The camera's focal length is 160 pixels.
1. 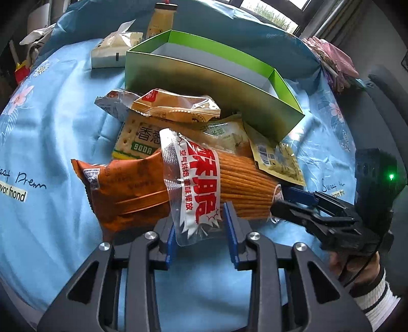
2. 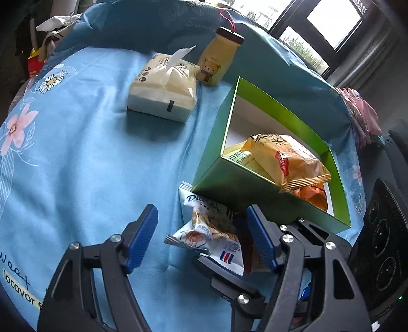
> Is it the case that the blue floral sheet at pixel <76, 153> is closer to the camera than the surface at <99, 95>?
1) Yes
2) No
1
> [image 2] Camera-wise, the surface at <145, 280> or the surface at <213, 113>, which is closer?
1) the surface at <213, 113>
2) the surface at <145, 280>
2
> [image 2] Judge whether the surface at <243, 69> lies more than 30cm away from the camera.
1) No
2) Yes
2
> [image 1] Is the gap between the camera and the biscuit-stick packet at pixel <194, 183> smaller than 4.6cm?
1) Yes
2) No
2
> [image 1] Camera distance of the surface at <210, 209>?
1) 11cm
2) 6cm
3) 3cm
1
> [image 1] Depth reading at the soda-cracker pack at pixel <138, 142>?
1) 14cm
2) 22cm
1
